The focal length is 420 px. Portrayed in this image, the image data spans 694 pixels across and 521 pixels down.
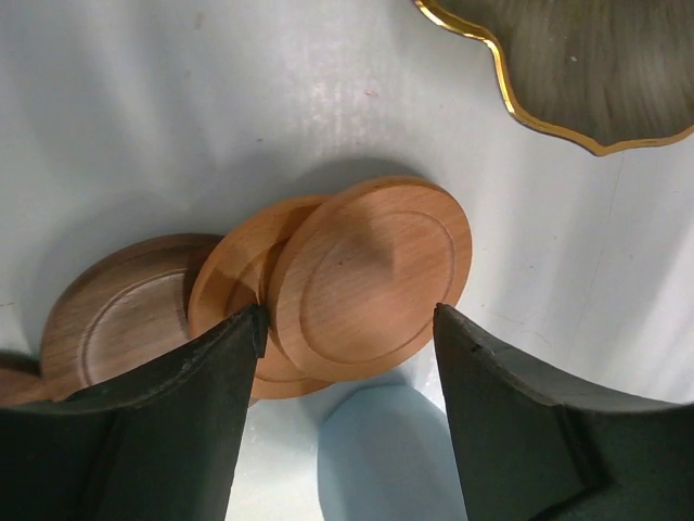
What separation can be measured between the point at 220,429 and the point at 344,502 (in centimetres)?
10.4

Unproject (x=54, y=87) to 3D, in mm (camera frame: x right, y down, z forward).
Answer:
(-79, -47, 112)

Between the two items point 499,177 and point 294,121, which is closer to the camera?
point 294,121

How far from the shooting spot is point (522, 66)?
12.3 cm

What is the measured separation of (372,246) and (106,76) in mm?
96

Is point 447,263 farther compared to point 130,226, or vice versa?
point 447,263

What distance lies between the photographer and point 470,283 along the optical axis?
213mm

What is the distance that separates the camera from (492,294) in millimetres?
225

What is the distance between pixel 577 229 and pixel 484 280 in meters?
0.059

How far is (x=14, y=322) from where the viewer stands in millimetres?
140

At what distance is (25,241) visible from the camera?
128mm

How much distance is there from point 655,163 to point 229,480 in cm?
24.6

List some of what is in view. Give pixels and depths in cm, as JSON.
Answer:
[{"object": "light coaster", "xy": [368, 261], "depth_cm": 15.8}, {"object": "dark coaster", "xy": [124, 314], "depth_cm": 14.0}]

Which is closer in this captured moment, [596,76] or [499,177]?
[596,76]

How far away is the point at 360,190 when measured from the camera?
146 millimetres

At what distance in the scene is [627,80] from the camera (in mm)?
150

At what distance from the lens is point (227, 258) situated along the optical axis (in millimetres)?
140

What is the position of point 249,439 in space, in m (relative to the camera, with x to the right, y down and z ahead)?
(-0.051, 0.088, 0.212)
